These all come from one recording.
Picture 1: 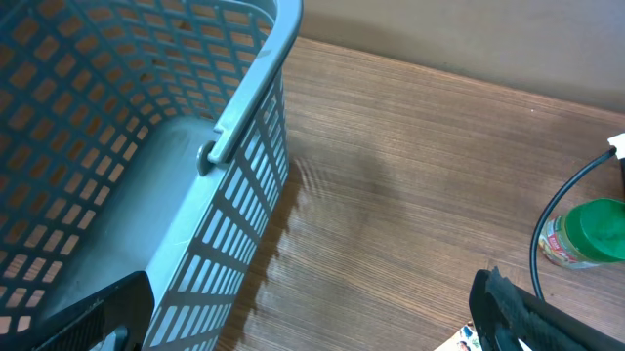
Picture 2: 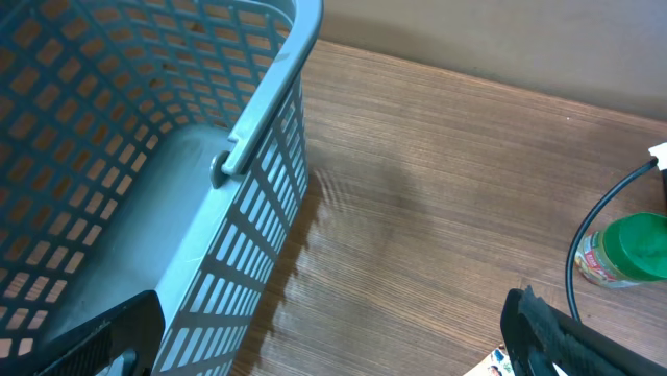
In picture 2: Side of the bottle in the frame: right.
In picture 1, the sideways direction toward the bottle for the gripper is right.
